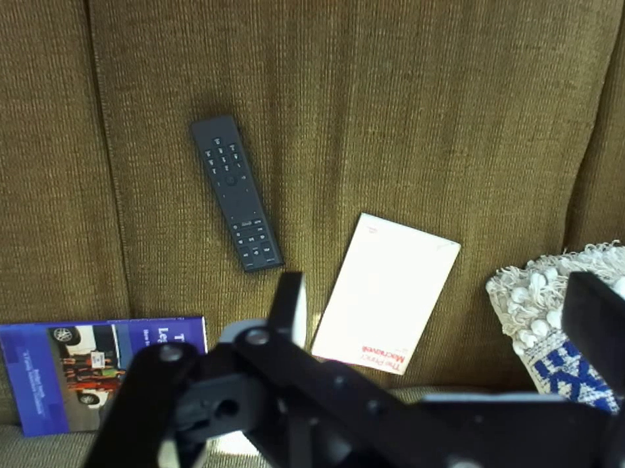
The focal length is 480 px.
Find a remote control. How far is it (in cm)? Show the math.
Pixel: (236, 194)
Opposite edges: (209, 118), (264, 270)
Size in the image = sqrt((264 - 209)^2 + (270 - 118)^2) = 162 px
Physical size: about 17.4 cm
Distance = focal length * physical size / size in the image = 480 * 17.4 / 162 = 51.6 cm
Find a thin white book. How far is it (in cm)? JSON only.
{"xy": [386, 292], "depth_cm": 58.1}
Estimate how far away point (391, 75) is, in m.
0.491
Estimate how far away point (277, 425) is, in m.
0.105
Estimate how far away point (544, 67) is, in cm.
50.9
